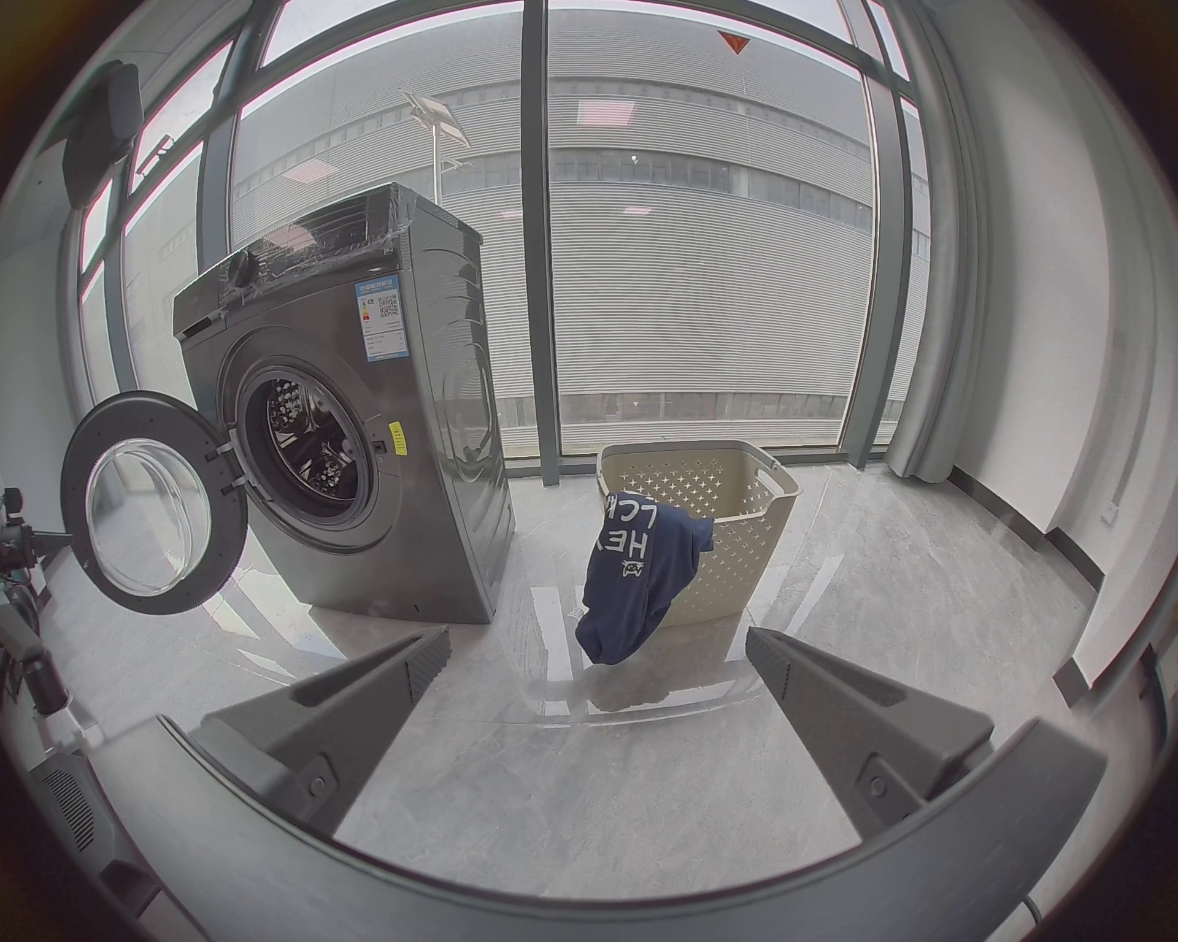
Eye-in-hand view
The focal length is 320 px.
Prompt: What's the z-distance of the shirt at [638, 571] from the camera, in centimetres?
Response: Looks like 47.5 cm.

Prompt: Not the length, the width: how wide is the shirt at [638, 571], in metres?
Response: About 0.160 m.

